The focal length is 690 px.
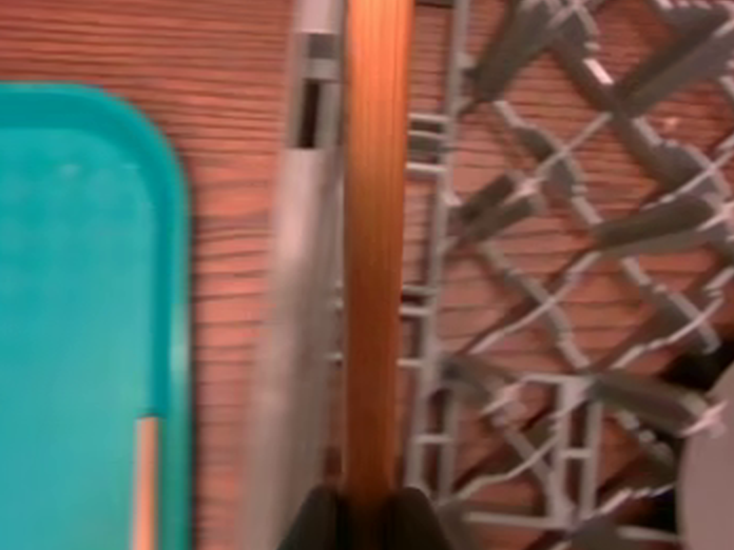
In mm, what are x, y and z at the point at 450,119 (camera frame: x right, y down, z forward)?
(30, -56, 248)

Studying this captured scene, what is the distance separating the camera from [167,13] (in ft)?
0.887

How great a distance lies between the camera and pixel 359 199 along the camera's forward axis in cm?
7.3

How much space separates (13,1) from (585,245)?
24.3 cm

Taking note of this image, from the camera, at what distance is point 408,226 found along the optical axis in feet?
0.837

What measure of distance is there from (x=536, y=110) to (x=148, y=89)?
0.151 m

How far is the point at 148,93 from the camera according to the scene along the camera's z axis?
26.8 centimetres

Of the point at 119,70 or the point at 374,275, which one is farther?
the point at 119,70

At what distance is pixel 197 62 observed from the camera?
10.61 inches

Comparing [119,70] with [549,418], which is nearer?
[549,418]

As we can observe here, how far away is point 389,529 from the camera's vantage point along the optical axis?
8.0 cm

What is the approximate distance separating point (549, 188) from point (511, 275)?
1.41 inches

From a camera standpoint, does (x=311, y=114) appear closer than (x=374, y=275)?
No

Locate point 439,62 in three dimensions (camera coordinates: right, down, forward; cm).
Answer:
(2.8, -8.1, 26.1)

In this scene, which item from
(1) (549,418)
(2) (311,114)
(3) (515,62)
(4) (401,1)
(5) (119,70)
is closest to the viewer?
(4) (401,1)

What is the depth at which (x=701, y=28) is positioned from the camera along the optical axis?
0.190 metres

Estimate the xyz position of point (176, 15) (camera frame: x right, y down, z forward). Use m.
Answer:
(-0.076, -0.103, 0.271)

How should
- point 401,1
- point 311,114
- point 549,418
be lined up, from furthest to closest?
point 549,418, point 311,114, point 401,1

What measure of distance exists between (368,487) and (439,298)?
17.1 cm

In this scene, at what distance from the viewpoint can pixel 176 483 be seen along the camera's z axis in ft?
0.811

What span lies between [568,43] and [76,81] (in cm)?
18.9

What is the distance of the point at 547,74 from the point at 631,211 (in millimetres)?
62

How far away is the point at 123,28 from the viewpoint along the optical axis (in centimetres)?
26.9
